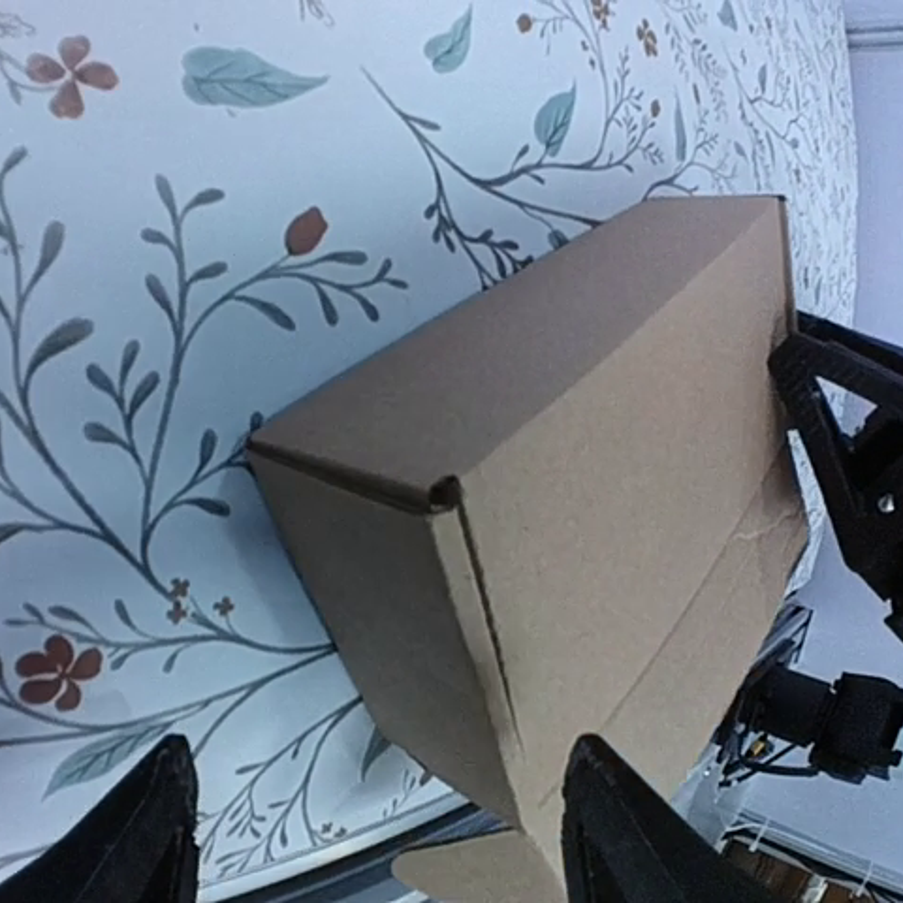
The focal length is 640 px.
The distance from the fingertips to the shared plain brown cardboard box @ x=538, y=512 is 4.9 cm.
